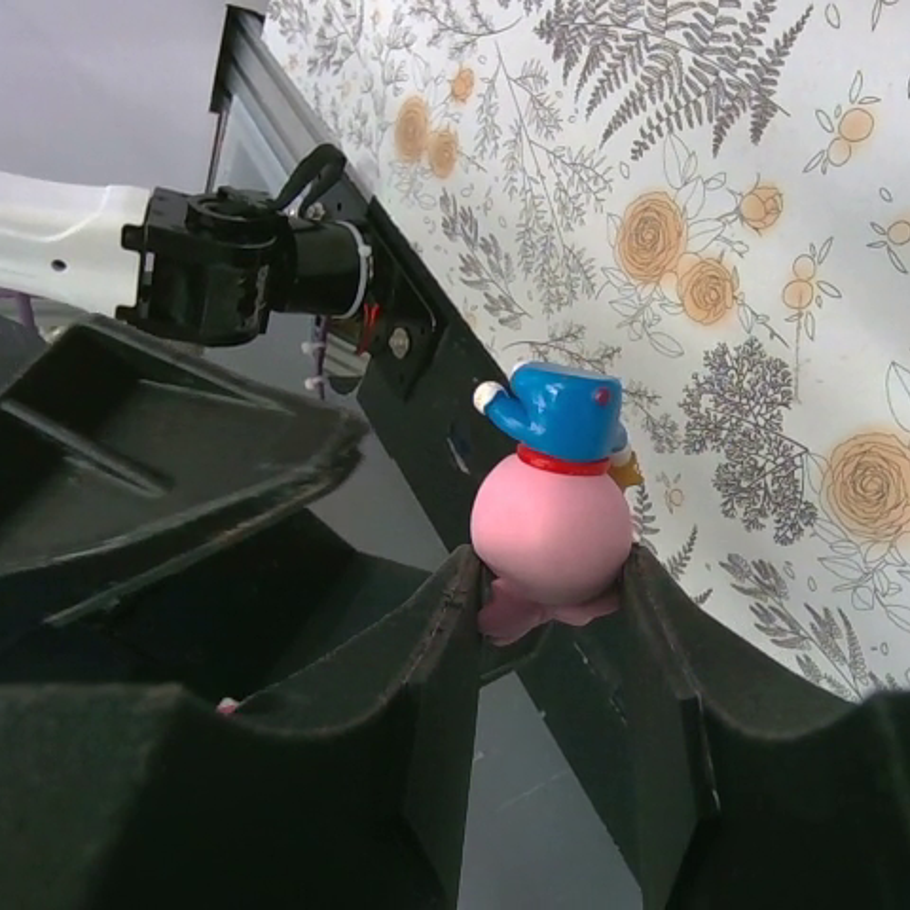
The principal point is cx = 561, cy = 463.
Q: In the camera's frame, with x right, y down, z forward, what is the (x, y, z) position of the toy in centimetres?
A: [-0.2, 1.1, 12.6]
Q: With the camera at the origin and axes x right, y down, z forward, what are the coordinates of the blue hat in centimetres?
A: [-0.1, -0.9, 12.8]
